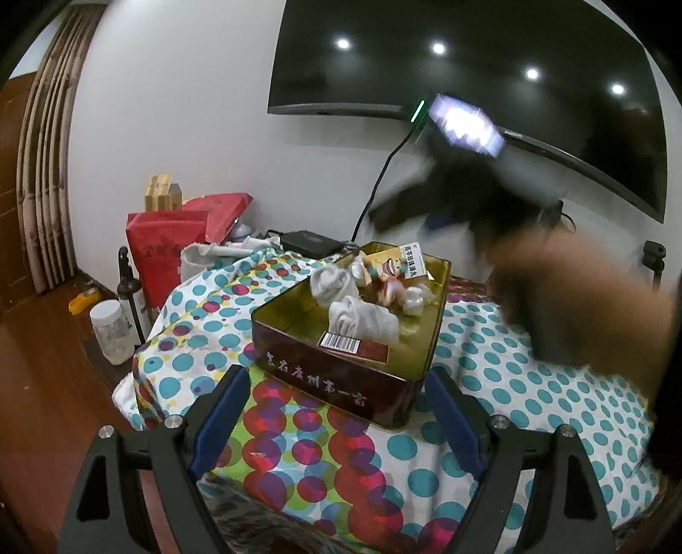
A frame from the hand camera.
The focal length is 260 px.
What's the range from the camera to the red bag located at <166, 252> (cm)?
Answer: About 40.2 centimetres.
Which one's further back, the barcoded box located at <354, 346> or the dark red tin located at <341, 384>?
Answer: It's the barcoded box.
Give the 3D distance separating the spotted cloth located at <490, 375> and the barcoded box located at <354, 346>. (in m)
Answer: That's roughly 0.171 metres.
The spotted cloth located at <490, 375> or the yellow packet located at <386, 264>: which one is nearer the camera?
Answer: It looks like the spotted cloth is nearer.
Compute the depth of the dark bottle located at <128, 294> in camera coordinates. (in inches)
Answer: Its depth is about 14.6 inches.
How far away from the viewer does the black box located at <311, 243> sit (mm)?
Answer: Around 543 millimetres.
